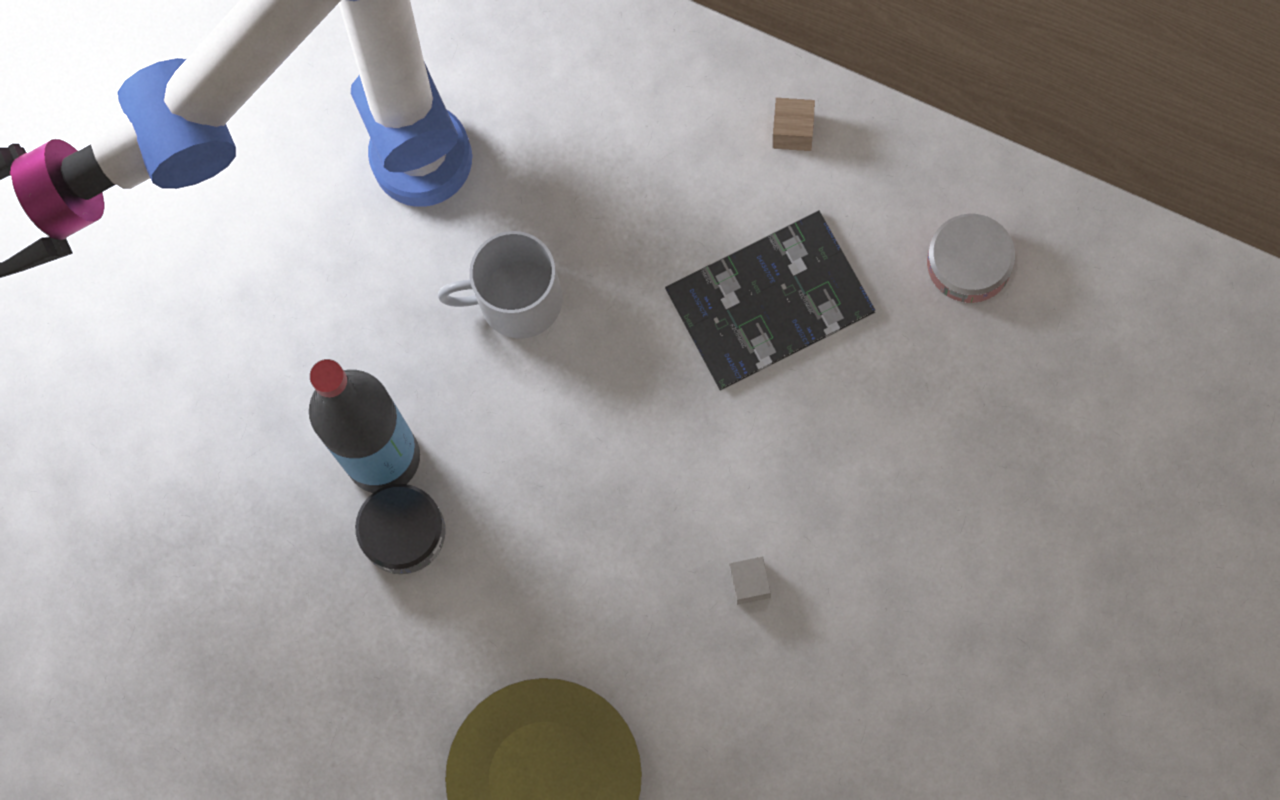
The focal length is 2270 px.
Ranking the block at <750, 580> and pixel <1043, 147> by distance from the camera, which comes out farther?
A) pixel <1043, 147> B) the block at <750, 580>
A) pixel <1043, 147>
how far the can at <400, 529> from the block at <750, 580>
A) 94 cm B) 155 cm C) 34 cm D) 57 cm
C) 34 cm
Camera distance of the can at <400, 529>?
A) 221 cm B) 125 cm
A) 221 cm
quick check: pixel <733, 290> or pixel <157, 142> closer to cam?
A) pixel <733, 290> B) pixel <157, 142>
B) pixel <157, 142>
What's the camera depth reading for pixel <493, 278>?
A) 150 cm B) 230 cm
B) 230 cm
